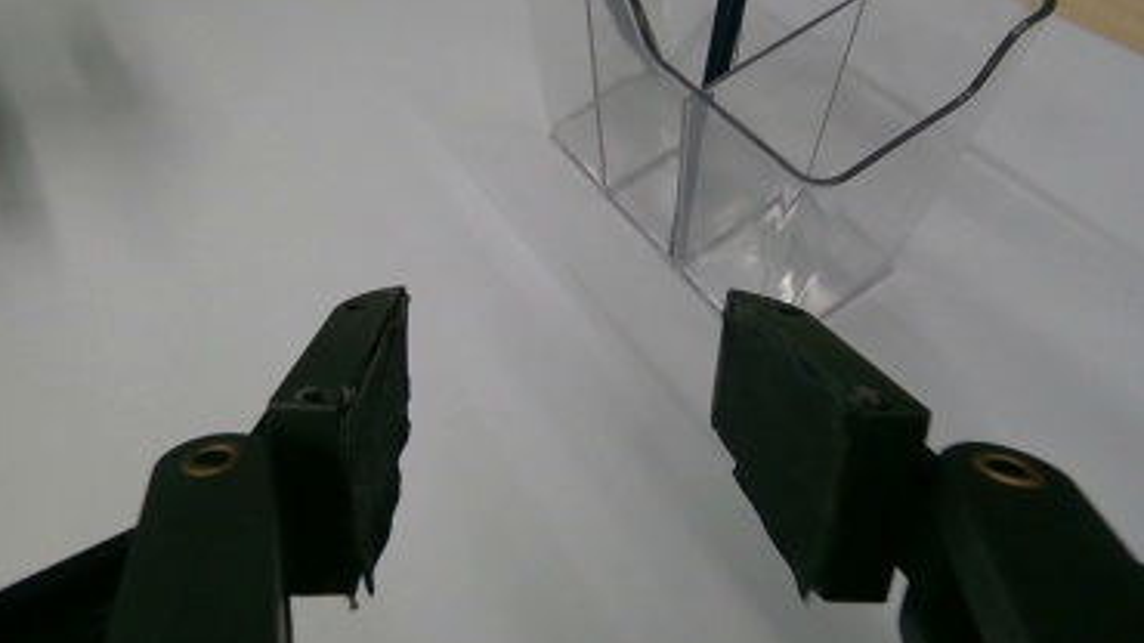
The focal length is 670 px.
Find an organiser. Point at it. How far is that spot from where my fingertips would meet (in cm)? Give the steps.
Where the fingertips would meet: pixel (549, 339), depth ≈ 11.2 cm
Organiser: pixel (774, 171), depth ≈ 14.7 cm
Forward = object depth - fingertip depth = 14.7 - 11.2 = 3.5 cm
Right of the fingertips ≈ 5.2 cm
Down from the fingertips ≈ -3.4 cm
Total distance = √(forward² + right² + down²) = √(3.5² + 5.2² + (-3.4)²) = 7.1 cm
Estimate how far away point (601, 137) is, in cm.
22.5
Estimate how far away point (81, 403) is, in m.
0.252
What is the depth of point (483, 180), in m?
0.267
